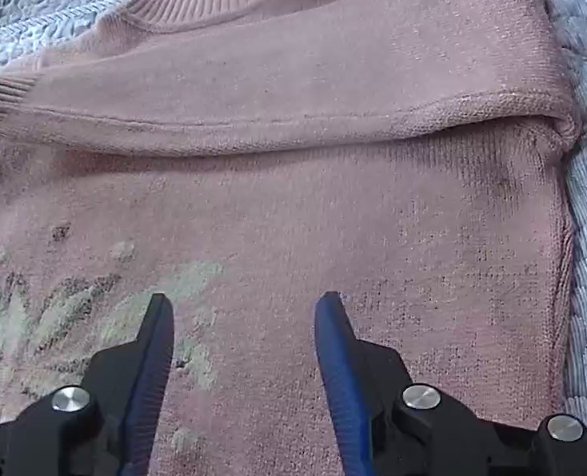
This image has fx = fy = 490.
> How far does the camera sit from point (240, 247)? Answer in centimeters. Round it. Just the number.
24
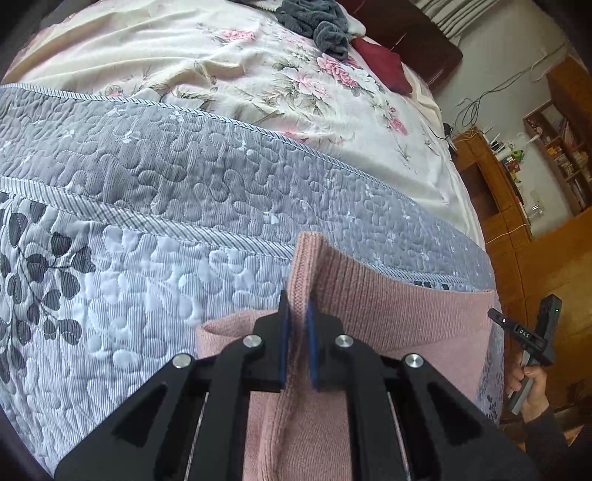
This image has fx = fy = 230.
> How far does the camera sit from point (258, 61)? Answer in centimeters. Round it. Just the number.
33
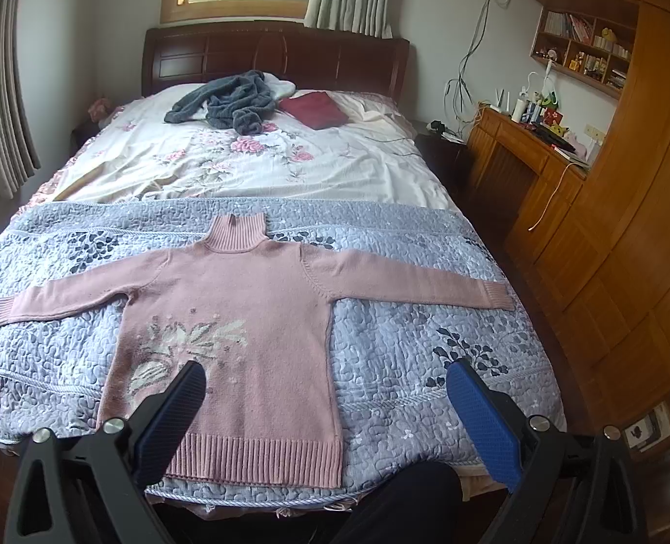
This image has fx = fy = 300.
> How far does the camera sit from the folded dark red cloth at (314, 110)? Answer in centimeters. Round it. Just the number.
138
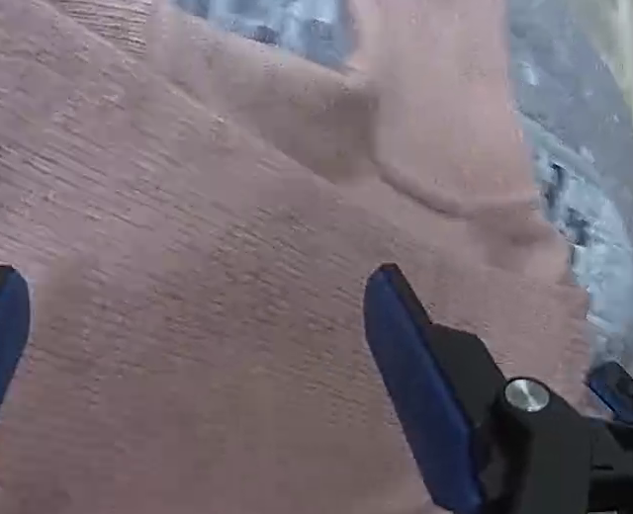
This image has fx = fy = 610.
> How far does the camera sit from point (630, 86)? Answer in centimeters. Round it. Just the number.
69
